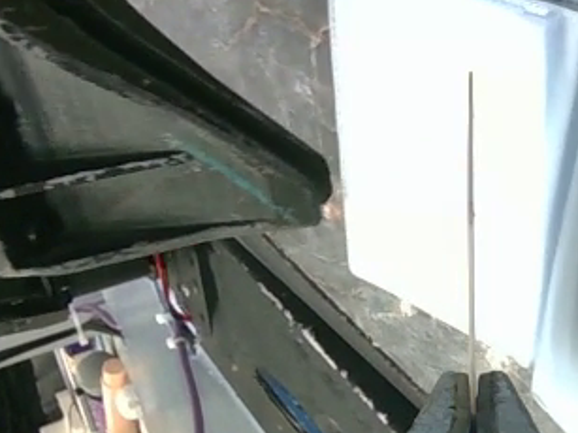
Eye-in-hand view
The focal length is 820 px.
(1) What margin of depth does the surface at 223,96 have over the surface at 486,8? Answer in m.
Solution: ~0.061 meters
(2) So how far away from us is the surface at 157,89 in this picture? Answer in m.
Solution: ~0.217 meters
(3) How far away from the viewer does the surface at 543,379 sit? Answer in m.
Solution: ~0.187 meters
